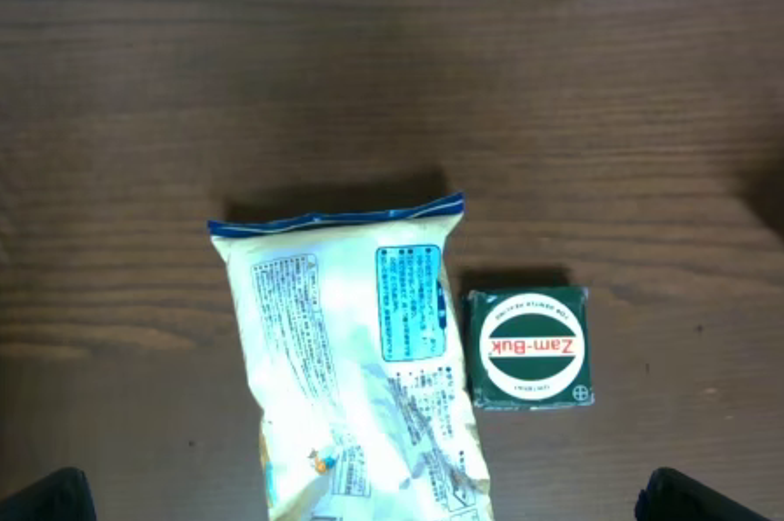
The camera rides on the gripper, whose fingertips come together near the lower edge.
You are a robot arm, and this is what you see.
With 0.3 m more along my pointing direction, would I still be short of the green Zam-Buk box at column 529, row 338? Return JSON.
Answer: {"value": false}
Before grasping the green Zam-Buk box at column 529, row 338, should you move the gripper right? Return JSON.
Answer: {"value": true}
